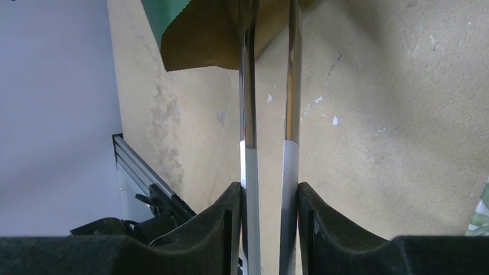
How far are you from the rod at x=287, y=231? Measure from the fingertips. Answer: Approx. 1.1 in
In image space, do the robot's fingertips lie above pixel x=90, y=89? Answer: No
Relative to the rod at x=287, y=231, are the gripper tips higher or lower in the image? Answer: Higher
